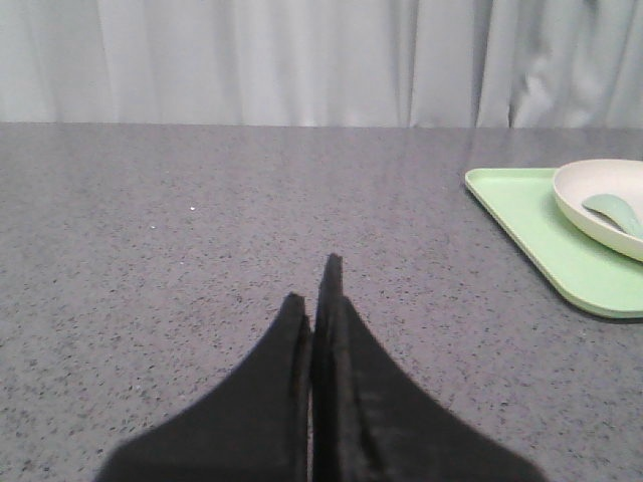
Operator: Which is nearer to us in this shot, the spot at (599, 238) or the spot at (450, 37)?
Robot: Of the spot at (599, 238) and the spot at (450, 37), nearest the camera position is the spot at (599, 238).
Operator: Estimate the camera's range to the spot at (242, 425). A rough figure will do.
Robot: In camera coordinates, the spot at (242, 425) has a depth of 6 cm.
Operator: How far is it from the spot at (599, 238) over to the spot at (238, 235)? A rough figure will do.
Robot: Measured point to point, the spot at (599, 238) and the spot at (238, 235) are 33 cm apart.
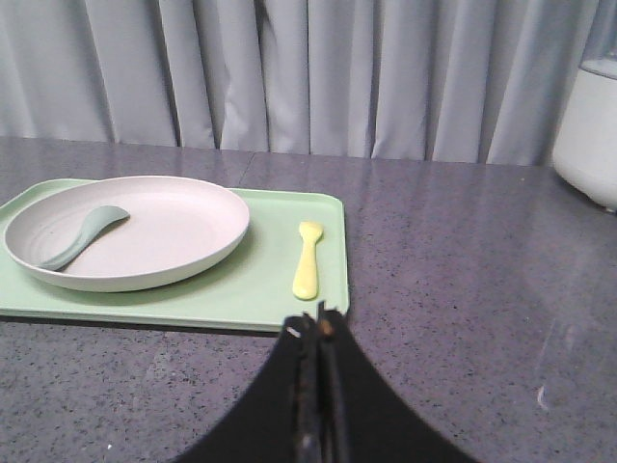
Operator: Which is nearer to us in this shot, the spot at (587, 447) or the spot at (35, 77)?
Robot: Of the spot at (587, 447) and the spot at (35, 77), nearest the camera position is the spot at (587, 447).
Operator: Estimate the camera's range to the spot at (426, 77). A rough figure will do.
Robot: In camera coordinates, the spot at (426, 77) has a depth of 72 cm.
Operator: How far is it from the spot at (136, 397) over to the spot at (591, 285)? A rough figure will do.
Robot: Measured point to point, the spot at (136, 397) and the spot at (591, 285) are 41 cm apart.
